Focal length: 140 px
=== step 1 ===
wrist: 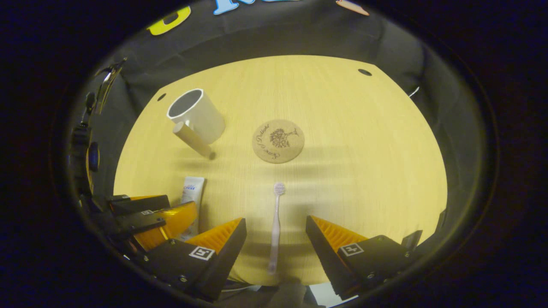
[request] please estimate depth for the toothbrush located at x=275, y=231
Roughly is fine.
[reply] around 172 millimeters
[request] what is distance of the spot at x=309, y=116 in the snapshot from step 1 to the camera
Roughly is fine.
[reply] around 253 millimeters
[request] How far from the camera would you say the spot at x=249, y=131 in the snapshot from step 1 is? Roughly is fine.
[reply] around 255 millimeters
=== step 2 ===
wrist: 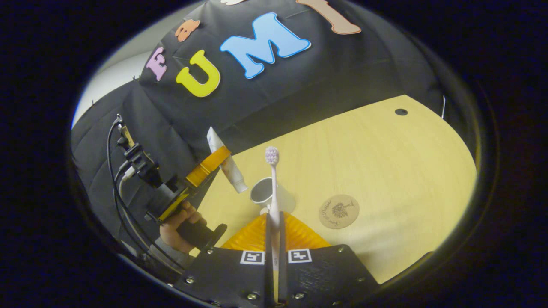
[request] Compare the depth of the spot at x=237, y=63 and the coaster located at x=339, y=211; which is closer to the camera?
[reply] the coaster located at x=339, y=211
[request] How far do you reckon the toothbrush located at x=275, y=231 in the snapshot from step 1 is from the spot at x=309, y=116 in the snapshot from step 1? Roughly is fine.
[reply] around 236 millimeters
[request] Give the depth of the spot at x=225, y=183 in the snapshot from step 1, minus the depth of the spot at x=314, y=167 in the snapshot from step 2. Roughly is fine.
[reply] -188 millimeters
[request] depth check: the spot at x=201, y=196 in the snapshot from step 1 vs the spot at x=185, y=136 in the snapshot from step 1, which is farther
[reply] the spot at x=201, y=196 in the snapshot from step 1
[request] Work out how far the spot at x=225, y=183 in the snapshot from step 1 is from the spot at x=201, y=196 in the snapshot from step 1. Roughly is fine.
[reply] around 56 millimeters
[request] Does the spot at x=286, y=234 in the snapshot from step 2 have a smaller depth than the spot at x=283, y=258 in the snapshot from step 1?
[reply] yes
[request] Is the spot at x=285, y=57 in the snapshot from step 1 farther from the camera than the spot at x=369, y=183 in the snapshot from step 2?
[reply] yes
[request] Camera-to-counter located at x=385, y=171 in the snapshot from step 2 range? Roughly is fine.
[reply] around 247 millimeters
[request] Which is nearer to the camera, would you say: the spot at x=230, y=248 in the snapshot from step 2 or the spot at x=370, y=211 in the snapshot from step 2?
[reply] the spot at x=230, y=248 in the snapshot from step 2
